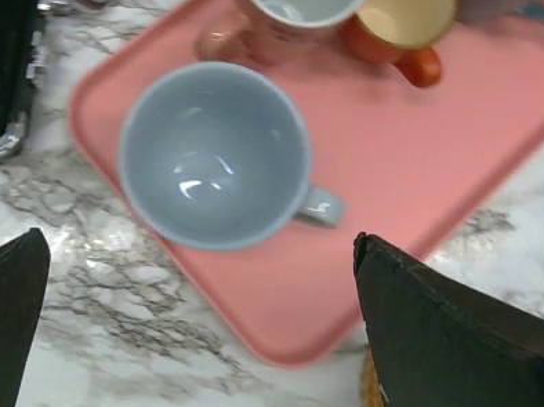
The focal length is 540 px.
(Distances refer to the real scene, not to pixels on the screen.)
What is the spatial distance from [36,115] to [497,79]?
30.5 cm

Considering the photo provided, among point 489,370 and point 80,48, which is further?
point 80,48

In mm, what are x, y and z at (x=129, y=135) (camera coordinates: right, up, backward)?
(-63, 30, -233)

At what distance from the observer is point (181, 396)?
31.8 centimetres

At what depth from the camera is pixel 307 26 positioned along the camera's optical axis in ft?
0.858

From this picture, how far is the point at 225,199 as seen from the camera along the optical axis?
1.025 ft

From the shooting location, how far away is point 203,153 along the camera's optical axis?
30.7cm

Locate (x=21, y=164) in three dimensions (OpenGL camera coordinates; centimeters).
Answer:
(-15.2, 2.3, -31.5)

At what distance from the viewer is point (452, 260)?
35.9cm

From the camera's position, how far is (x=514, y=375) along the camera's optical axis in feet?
0.242

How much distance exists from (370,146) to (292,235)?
78 millimetres

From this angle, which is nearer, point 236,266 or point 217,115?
point 217,115

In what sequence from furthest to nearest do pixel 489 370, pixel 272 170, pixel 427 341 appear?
pixel 272 170
pixel 427 341
pixel 489 370

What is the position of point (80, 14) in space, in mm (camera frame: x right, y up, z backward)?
(-123, 121, -332)

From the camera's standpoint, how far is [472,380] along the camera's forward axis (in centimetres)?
8.5

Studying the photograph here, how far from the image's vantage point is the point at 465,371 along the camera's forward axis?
0.087 m

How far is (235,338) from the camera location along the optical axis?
1.076 feet

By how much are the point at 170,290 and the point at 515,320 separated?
255 millimetres

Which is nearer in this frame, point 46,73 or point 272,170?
point 272,170

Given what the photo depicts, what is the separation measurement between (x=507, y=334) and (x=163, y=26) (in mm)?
298

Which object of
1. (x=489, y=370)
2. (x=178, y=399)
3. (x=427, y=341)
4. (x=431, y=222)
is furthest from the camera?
(x=431, y=222)

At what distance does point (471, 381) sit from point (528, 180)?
12.81 inches

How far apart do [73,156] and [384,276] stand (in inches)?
9.70
